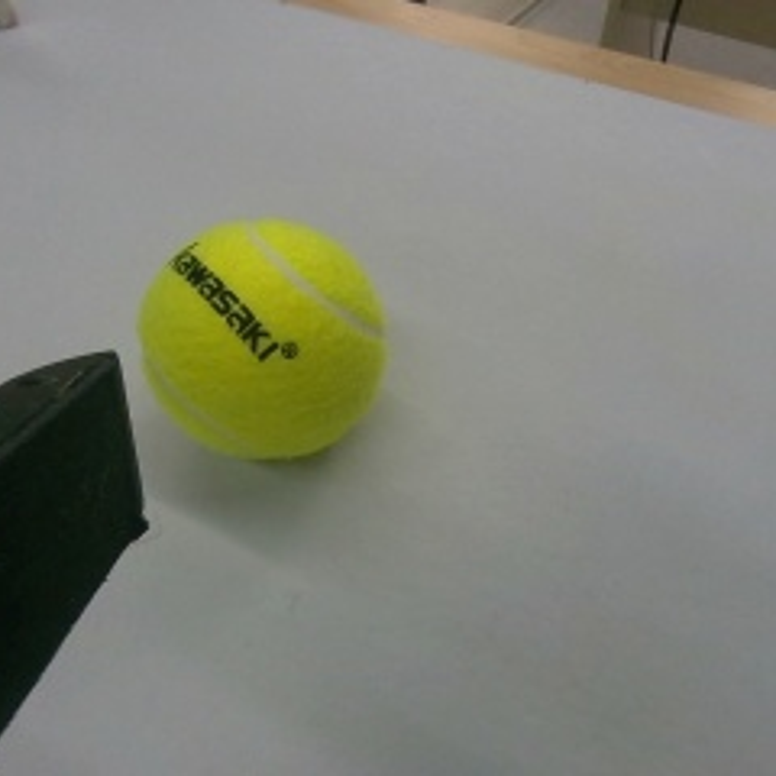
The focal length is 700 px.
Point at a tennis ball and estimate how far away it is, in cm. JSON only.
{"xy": [260, 315], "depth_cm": 16.7}
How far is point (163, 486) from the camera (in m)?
0.202
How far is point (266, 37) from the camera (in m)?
0.408
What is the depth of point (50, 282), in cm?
25.7
